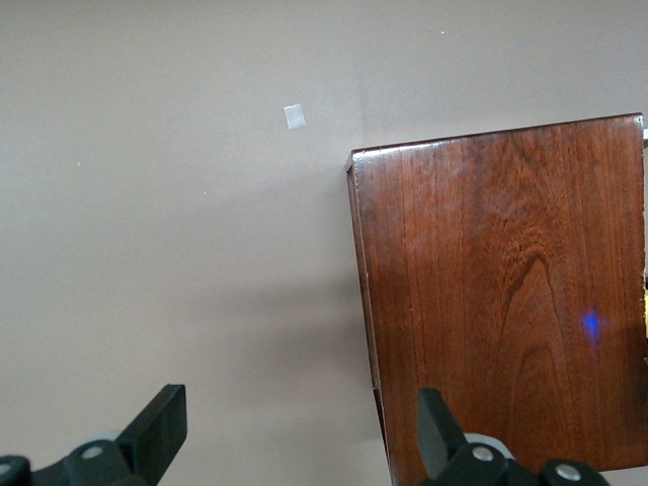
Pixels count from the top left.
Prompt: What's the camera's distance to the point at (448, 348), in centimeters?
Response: 37.1 centimeters

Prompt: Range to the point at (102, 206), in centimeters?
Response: 56.2 centimeters

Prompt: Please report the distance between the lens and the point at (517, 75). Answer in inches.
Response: 21.0 inches

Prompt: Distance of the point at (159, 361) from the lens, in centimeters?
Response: 59.4 centimeters

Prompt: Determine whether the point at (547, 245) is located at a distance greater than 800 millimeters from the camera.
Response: no

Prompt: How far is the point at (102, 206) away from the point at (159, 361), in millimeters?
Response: 246 millimeters

